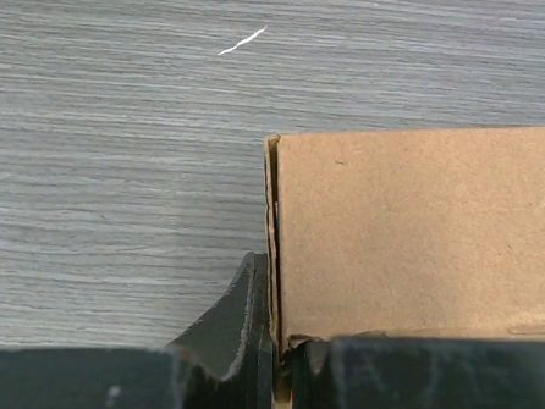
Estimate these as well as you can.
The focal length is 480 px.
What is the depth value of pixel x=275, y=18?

I'd estimate 22.1 centimetres.

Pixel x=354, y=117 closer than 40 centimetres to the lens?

yep

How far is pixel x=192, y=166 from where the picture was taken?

That's 19.9 centimetres.

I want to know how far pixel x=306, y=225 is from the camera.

Close to 9.9 centimetres.

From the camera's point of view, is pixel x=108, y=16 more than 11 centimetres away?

yep

